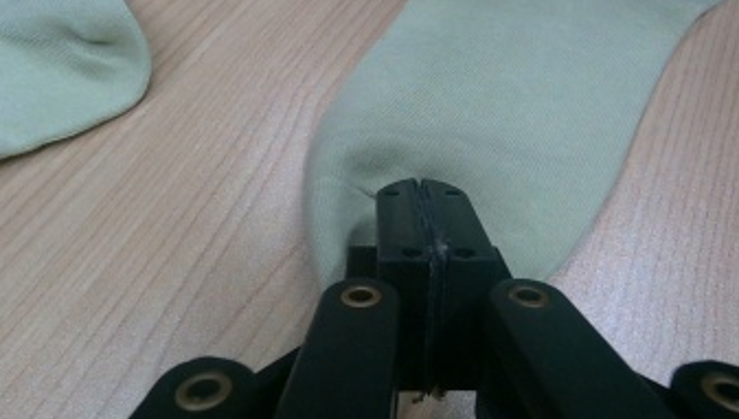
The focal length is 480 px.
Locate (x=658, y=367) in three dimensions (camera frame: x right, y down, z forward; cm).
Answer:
(6.2, 3.4, 10.0)

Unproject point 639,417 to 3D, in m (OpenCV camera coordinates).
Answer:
(0.028, 0.022, 0.049)

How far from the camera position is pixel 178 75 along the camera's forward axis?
0.142 meters

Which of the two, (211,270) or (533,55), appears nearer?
(211,270)

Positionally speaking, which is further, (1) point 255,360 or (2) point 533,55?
(2) point 533,55

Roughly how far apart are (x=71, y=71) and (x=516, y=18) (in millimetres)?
135

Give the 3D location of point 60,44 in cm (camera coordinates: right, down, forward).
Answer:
(-8.9, -4.7, 13.6)

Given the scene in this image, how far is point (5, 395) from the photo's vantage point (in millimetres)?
100

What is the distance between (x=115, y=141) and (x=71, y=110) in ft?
0.051

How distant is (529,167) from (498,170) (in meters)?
0.016

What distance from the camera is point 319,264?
0.106m

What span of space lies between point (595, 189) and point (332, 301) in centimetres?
8.3

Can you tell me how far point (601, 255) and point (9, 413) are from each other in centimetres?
13.4

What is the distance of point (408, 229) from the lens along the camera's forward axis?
0.278 feet

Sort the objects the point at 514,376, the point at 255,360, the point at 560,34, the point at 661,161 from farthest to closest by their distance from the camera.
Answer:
the point at 560,34 > the point at 661,161 > the point at 255,360 > the point at 514,376

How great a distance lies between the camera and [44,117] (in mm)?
130

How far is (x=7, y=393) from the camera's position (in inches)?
3.93

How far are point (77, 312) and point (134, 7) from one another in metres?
0.103

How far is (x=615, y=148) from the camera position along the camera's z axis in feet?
0.416

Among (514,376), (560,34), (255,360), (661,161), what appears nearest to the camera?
(514,376)

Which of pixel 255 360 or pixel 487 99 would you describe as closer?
pixel 255 360

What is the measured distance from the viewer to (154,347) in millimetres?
104

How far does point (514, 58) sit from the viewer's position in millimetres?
141
